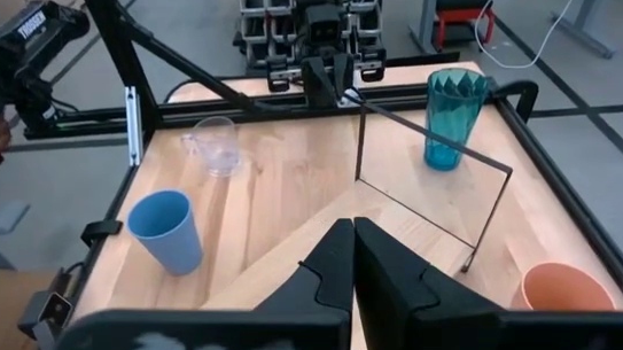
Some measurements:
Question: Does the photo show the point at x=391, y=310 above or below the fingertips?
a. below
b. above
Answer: a. below

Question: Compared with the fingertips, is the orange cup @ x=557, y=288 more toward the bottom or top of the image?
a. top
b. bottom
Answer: b. bottom

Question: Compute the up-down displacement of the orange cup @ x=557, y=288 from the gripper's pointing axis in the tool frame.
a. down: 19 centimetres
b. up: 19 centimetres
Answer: a. down: 19 centimetres

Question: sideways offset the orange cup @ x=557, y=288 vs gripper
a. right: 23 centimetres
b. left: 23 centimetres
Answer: a. right: 23 centimetres

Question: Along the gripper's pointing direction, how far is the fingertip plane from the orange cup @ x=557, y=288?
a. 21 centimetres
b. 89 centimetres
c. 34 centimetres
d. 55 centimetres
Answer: a. 21 centimetres

